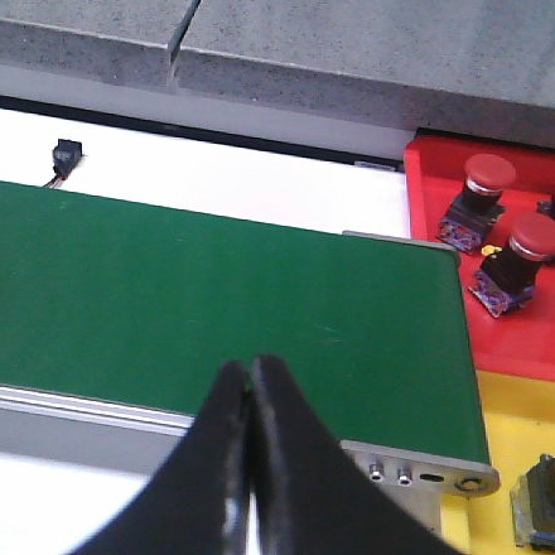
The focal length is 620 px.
From the viewpoint of this photo, the red tray near 531,341 is 45 centimetres away.
distance from the red tray near 531,341 to the red button near 490,170 is roughly 13 centimetres
The red button near 490,170 is at a depth of 46 centimetres.
The width across the red button near 490,170 works out to 3 centimetres.
